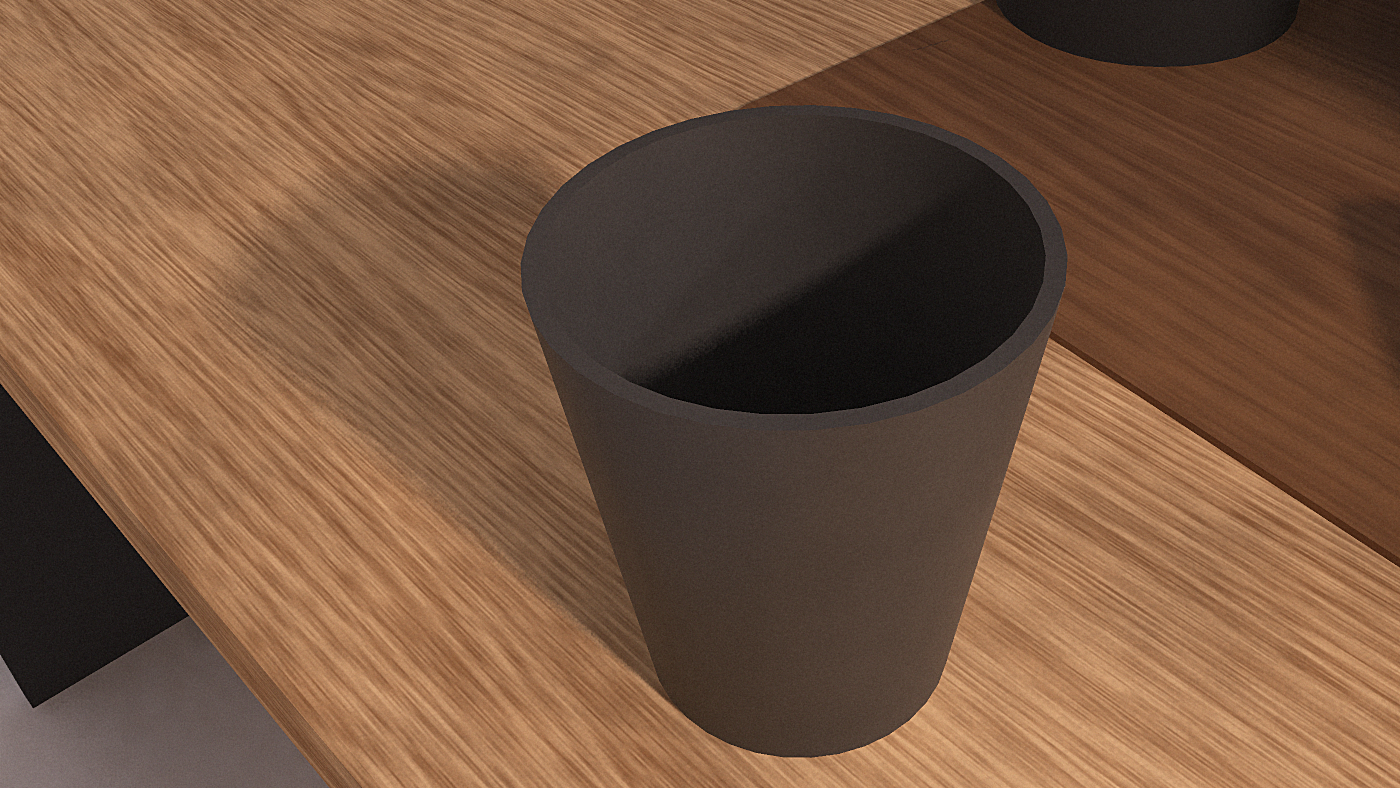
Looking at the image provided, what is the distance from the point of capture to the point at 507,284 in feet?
1.156

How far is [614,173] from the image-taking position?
0.230 metres

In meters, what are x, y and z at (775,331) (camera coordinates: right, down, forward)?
(0.013, -0.011, 0.260)

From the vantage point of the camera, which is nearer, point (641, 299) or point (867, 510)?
point (867, 510)

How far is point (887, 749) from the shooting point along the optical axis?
0.814 feet

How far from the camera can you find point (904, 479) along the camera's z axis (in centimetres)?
19.3

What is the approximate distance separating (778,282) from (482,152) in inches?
6.59

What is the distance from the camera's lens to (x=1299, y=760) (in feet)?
0.794

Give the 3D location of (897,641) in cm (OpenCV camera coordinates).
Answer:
(3.1, 3.8, 22.6)

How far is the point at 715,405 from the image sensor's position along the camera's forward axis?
26.5cm

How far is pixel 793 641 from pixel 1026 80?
23.6 cm

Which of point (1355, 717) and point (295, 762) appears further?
point (295, 762)

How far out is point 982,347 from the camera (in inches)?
9.22

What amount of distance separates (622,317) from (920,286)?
5.0cm

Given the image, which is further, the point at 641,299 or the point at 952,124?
the point at 952,124

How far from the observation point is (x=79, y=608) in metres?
1.431

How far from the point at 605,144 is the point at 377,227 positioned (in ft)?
0.218

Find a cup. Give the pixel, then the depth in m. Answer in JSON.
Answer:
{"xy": [796, 310], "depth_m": 0.257}
